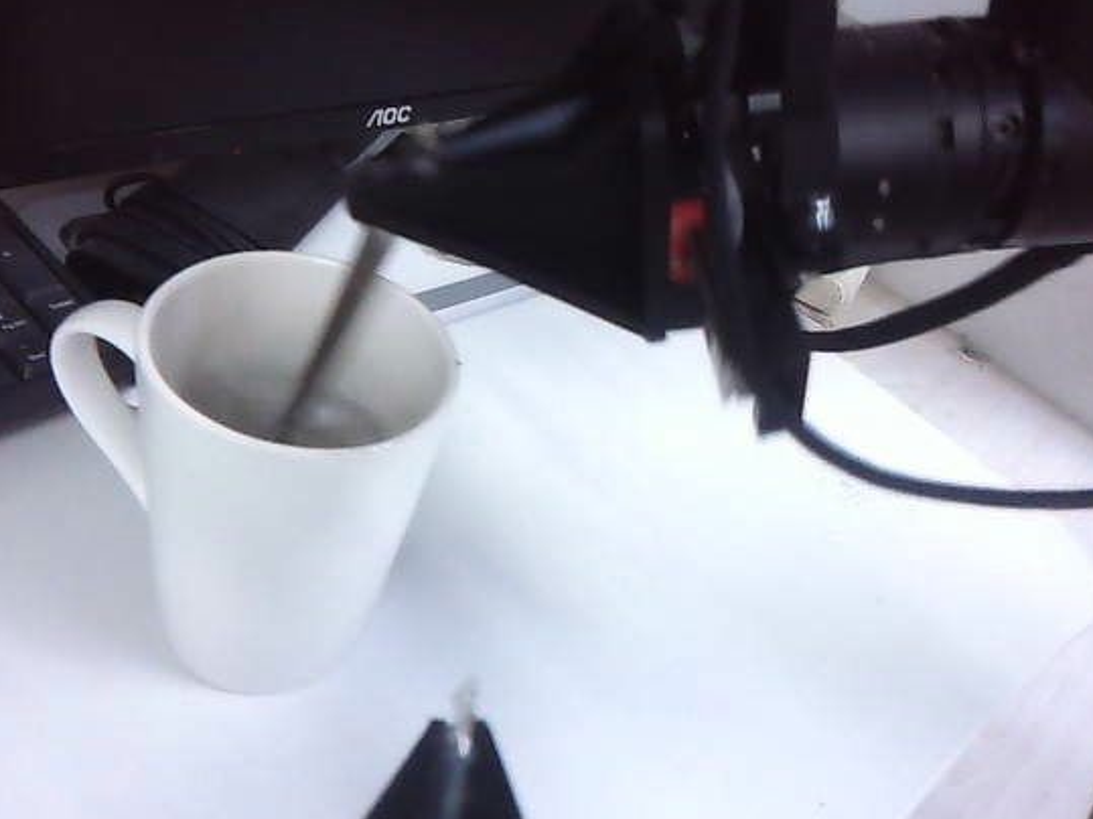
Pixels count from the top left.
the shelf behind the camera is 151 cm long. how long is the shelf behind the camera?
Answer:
151 cm
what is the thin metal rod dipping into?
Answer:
the white mug
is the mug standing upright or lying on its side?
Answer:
standing upright
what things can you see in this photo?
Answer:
there's a white mug, a thin rod, black robot gripper parts, an aoc monitor, part of a black keyboard and some black cables on or around a white surface.
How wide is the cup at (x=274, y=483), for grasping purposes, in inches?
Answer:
3.7 inches.
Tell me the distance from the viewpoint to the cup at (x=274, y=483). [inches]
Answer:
8.9 inches.
